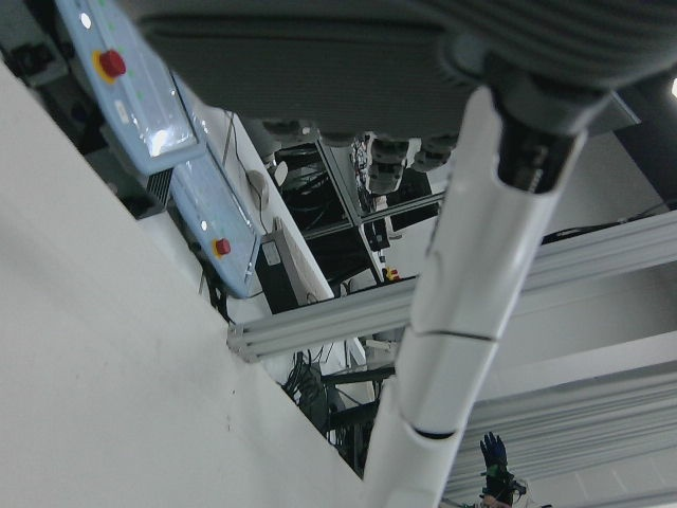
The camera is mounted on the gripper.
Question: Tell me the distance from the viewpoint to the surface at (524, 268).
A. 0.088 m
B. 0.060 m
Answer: A

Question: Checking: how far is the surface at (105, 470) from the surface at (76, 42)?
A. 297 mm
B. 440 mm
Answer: B

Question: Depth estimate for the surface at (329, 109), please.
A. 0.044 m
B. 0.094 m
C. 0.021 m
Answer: B

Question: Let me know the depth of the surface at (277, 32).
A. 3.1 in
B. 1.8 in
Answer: A

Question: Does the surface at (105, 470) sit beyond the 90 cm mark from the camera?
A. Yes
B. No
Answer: B

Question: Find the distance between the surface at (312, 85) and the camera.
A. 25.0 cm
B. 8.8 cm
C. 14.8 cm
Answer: B

